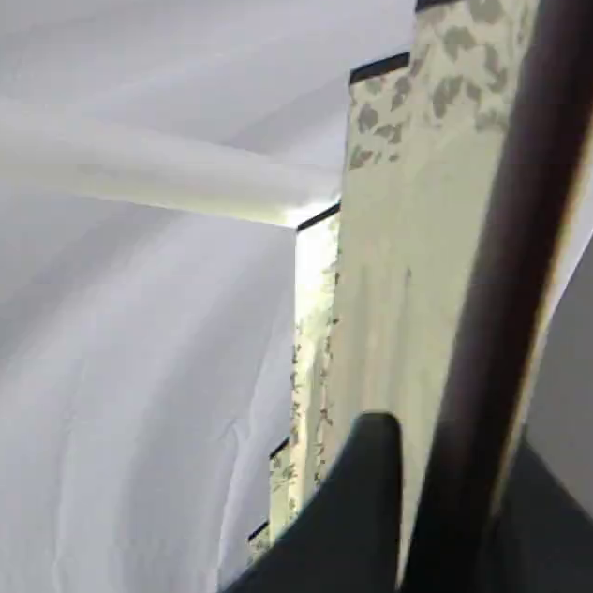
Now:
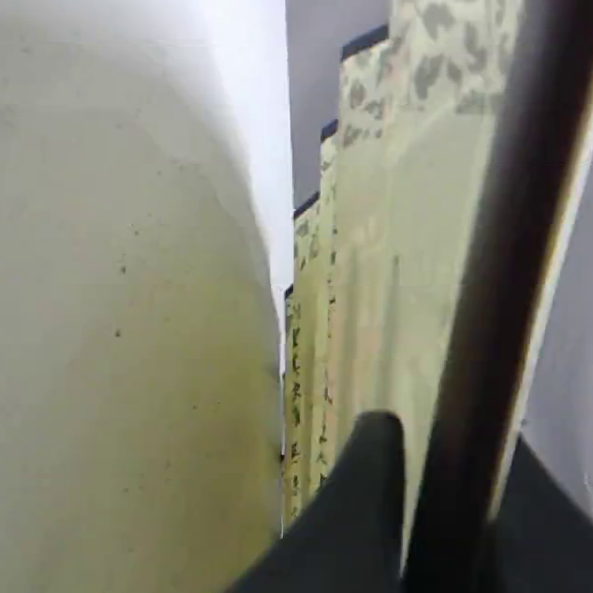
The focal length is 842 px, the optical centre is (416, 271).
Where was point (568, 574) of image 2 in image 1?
on the gripper
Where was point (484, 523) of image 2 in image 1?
on the gripper
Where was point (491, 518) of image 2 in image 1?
on the gripper
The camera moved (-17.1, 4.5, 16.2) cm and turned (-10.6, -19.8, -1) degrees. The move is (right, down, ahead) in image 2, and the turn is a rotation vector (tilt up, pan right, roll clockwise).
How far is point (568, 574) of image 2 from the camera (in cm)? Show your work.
Match in image 1: it moves with the camera, so can't triangulate
Depth by eye ≈ 7.4 cm
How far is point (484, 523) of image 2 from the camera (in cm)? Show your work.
Match in image 1: it moves with the camera, so can't triangulate
Depth by eye ≈ 8.4 cm
